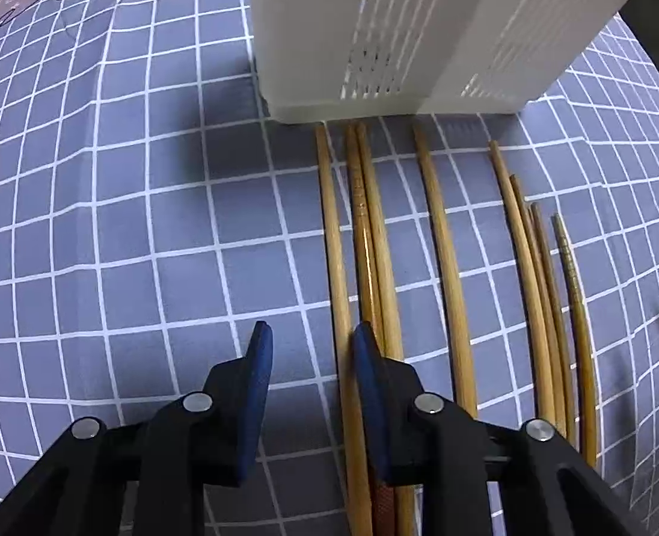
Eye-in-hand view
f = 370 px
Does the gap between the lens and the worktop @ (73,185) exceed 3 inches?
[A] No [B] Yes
B
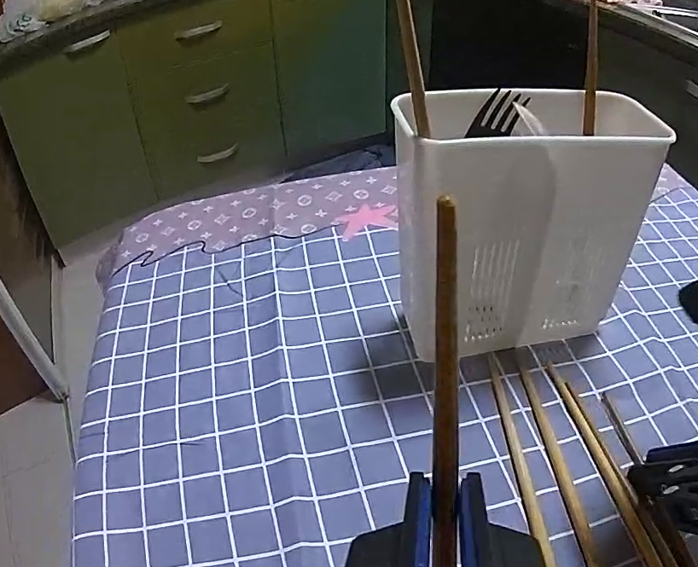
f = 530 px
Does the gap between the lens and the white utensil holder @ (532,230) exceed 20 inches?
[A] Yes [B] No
B
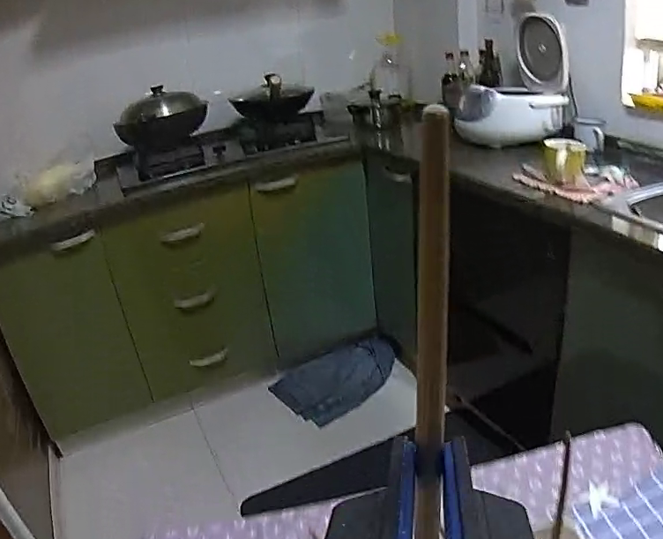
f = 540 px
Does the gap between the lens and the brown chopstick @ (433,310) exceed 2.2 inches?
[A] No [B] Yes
B
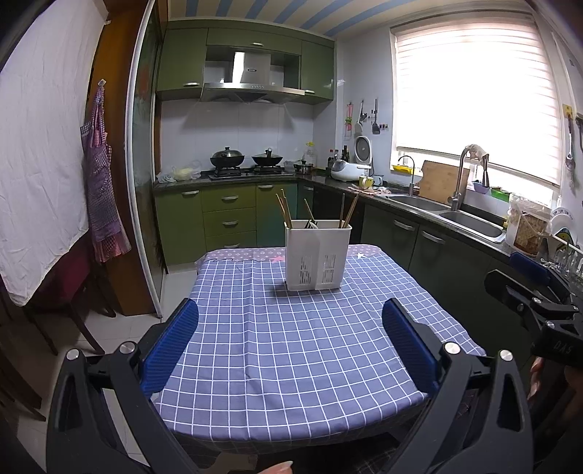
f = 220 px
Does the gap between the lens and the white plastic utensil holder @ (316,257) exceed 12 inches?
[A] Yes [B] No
A
